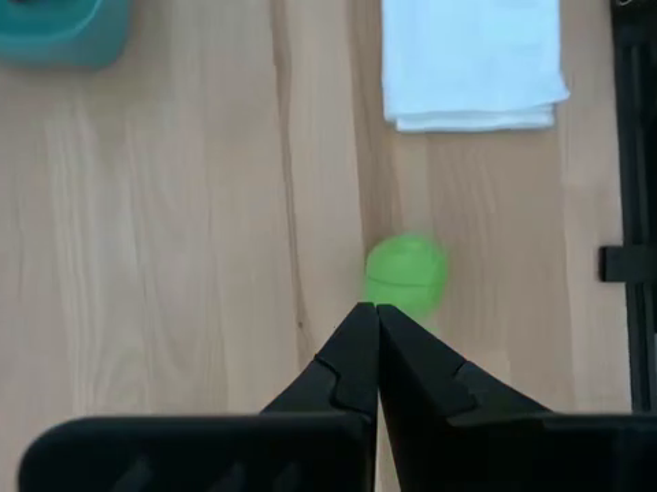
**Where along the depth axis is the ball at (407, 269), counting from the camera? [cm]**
24.4

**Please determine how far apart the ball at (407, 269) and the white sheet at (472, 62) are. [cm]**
13.8

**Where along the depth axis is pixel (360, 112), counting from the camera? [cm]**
27.9

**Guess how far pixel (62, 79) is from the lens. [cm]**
26.5

